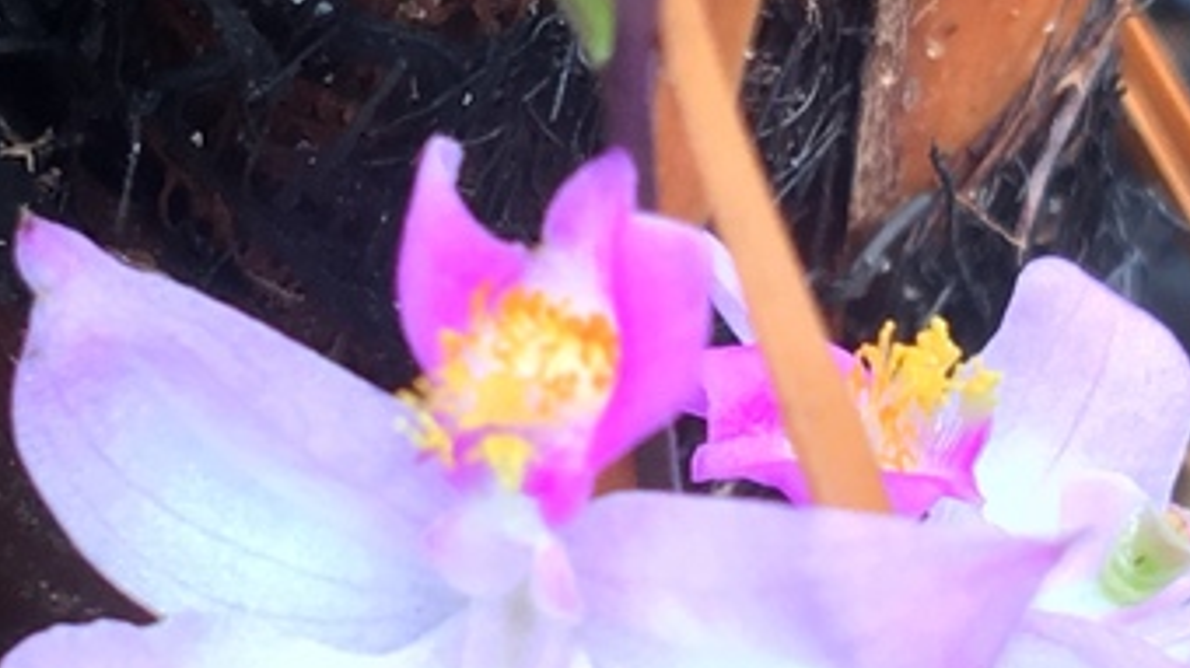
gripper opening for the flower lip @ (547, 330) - 1 centimetre.
